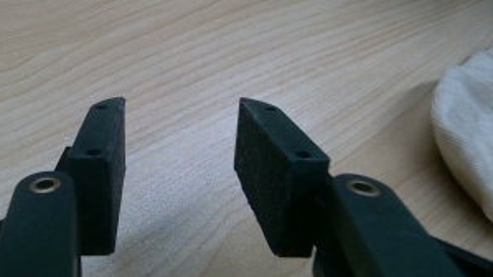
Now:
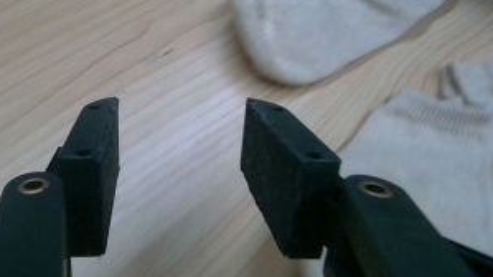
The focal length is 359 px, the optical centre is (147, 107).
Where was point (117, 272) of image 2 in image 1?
hidden
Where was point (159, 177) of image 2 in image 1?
[289, 76]
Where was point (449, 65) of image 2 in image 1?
out of view
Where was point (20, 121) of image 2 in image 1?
[167, 26]
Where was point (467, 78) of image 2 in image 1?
out of view
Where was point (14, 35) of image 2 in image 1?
out of view
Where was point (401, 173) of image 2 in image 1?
out of view
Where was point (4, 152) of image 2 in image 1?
[156, 44]
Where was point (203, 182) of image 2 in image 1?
[327, 83]
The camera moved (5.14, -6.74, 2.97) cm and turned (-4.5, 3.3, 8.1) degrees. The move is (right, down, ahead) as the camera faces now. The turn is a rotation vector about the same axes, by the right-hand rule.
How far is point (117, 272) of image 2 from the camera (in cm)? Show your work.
In image 1: hidden, so can't triangulate
Depth by eye: about 12.7 cm
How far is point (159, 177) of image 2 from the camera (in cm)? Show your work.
In image 1: (289, 76)
Lens distortion: small
With the camera's turn undone = (289, 76) rotated by (4.5, -3.3, -8.1) degrees = (260, 30)
Parallax in y = 30 - 177 = -147 px
Pixels from centre = 30 - 107 = -77 px
Depth = (focal length * move down - pixels from centre * move ahead) / parallax = (359 * (-6.74) - (-77) * 2.97) / (-147) = (-2419.66 - (-228.69)) / (-147) = -2190.97 / (-147) = 14.9 cm
